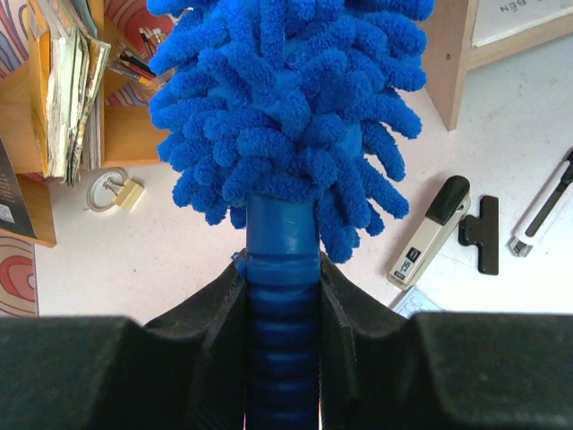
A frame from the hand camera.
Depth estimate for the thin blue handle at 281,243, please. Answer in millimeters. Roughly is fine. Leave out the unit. 110
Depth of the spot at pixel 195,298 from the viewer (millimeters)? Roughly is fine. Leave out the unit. 93
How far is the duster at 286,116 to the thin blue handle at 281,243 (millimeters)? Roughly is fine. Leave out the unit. 38
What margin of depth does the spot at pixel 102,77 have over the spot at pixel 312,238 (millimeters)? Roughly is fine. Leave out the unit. 312
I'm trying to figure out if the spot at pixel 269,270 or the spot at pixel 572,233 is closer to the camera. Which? spot at pixel 269,270
